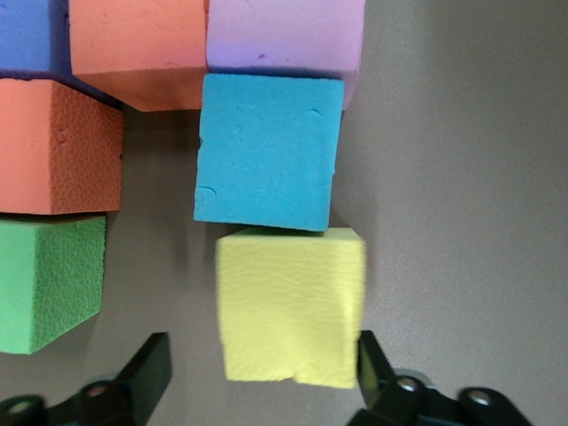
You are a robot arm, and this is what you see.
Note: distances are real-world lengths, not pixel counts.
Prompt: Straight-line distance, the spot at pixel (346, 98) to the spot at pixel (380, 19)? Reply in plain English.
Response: Straight-line distance, the spot at pixel (346, 98) to the spot at pixel (380, 19): 2.6 inches.

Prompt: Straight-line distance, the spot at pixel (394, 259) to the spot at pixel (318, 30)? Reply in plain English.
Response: Straight-line distance, the spot at pixel (394, 259) to the spot at pixel (318, 30): 4.9 inches.

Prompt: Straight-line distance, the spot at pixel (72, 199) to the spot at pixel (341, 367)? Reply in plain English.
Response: Straight-line distance, the spot at pixel (72, 199) to the spot at pixel (341, 367): 5.7 inches.

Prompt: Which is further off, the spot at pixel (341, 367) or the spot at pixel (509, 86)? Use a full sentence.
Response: Of the spot at pixel (341, 367) and the spot at pixel (509, 86), the one farther from the camera is the spot at pixel (509, 86).

